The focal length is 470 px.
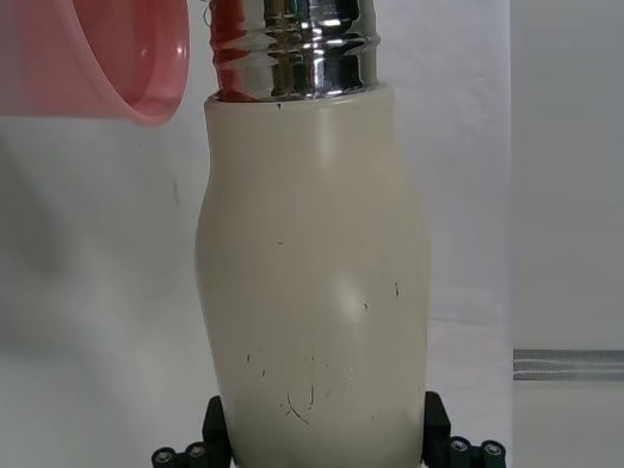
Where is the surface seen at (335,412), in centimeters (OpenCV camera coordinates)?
(0.7, 5.1, 13.1)

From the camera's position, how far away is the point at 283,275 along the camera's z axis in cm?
11.6

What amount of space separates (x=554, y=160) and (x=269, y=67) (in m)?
0.693

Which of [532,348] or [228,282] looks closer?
[228,282]

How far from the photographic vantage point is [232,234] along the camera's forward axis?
0.390ft

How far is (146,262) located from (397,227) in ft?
0.707

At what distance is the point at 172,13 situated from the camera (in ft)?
0.470

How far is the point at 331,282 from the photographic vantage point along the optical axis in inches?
4.57

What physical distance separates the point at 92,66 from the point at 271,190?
45 mm

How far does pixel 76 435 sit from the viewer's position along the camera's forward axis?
21.6 cm

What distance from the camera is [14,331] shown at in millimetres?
181

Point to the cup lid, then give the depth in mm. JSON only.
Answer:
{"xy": [65, 39], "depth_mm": 92}

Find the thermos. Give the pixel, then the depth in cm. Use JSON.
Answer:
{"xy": [314, 284], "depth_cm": 11.6}

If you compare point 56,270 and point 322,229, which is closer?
point 322,229

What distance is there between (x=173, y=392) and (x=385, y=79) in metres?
0.401

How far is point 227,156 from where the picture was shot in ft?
0.382

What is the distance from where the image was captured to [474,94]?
530 mm

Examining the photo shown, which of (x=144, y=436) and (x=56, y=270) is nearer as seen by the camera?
(x=56, y=270)

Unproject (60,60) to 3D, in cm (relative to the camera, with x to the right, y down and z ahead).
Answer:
(-5.1, -3.5, 9.6)
